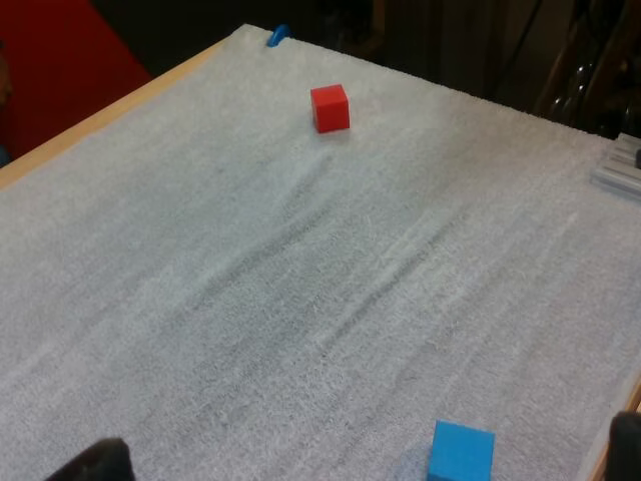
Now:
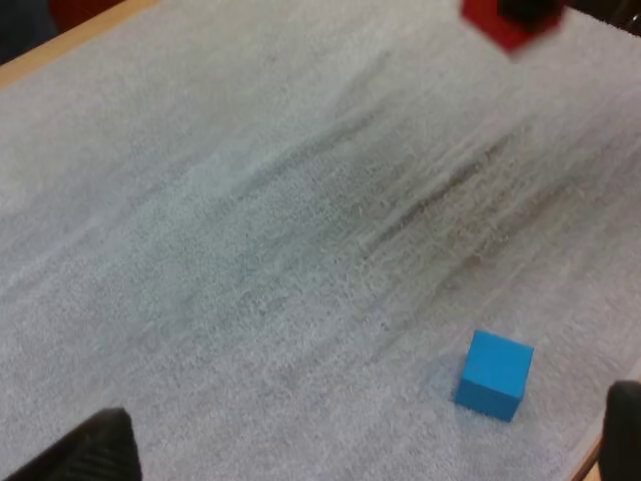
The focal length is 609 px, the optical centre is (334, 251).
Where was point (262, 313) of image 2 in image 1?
[224, 424]
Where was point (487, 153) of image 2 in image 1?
[430, 243]
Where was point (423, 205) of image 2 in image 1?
[375, 298]
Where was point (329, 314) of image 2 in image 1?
[291, 418]
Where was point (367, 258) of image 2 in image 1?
[325, 356]
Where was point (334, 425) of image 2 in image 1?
out of view
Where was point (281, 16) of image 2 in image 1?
[226, 130]
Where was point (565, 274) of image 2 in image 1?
[517, 353]
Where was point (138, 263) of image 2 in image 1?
[94, 385]
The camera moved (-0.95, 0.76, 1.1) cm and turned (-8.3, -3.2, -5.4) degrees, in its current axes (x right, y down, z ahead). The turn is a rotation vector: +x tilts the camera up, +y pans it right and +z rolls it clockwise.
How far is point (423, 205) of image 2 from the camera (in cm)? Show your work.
In image 1: (375, 298)
Lens distortion: small
Without the rotation = (375, 298) rotated by (8.3, 3.2, 5.4) degrees = (409, 215)
Shift in x = 409 - 423 = -14 px
Pixels from centre = 409 - 334 = 75 px
Depth = (focal length * move right - pixels from centre * move ahead) / shift = (609 * (-0.95) - 75 * 1.1) / (-14) = (-578.55 - 82.5) / (-14) = -661.05 / (-14) = 47.2 cm
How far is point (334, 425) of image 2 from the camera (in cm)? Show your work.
In image 1: out of view, so can't triangulate
Depth: about 38.2 cm
